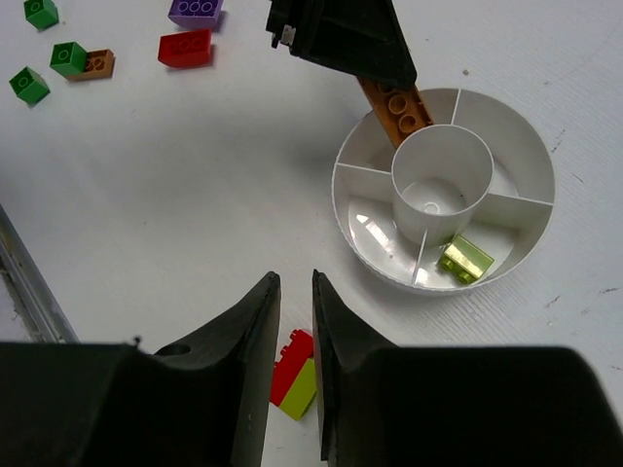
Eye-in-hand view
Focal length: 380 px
Working rightmost-first in the camera view, which should be grasped before the other, the red lego at 185,49 or the yellow-green lego at 463,260?
A) the yellow-green lego
B) the red lego
A
Suppose you stand behind the camera facing the same way. Which shoulder, left or right, is the red lego at 185,49 farther from?
A) left
B) right
B
